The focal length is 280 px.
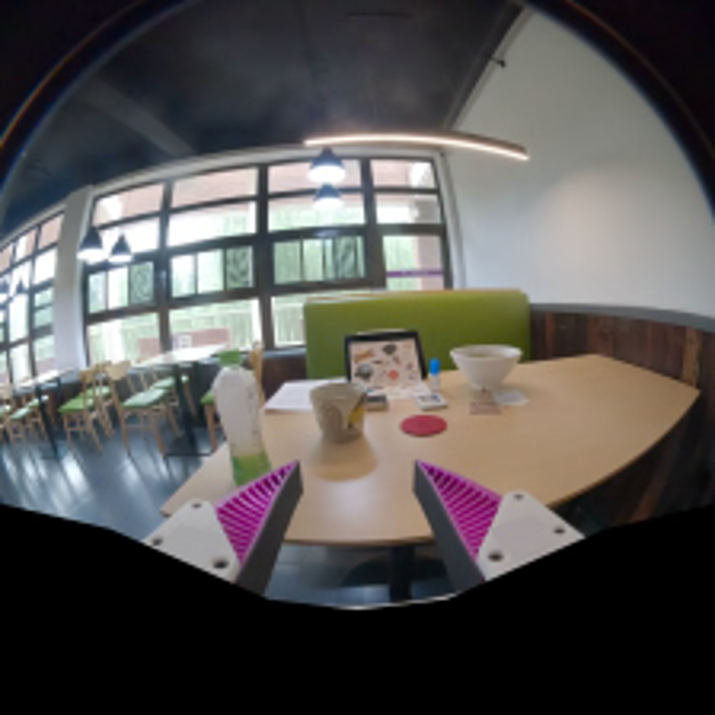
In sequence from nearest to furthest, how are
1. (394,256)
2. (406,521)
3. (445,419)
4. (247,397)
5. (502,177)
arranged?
(406,521)
(247,397)
(445,419)
(502,177)
(394,256)

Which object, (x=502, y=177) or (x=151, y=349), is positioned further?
(x=151, y=349)

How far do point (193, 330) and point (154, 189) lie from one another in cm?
211.0

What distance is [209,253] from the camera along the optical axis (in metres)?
2.922

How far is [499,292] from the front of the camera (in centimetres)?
143.3

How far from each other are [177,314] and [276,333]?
1345mm

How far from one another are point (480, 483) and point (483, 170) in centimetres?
280.2

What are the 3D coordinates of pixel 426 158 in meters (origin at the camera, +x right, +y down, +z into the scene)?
(0.952, -2.770, 3.086)

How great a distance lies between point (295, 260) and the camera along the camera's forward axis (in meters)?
3.189

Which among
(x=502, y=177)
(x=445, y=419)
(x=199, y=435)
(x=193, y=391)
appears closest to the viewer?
(x=445, y=419)

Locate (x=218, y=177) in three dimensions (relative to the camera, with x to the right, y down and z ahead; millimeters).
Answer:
(-1822, -2344, 2737)

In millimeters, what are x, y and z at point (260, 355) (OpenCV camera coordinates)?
(-751, -4, 2060)

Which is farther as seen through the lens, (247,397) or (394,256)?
(394,256)

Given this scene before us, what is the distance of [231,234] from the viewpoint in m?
2.974

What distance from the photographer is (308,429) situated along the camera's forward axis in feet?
1.803

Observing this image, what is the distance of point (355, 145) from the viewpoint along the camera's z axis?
276.3 cm

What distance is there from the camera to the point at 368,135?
3.287 feet

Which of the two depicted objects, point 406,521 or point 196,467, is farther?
point 196,467

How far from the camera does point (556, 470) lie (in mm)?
285

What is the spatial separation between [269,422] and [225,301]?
2.993 metres

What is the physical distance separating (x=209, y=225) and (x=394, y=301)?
286.0 centimetres

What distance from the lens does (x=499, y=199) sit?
192.6 cm

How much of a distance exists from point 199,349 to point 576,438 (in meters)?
2.897
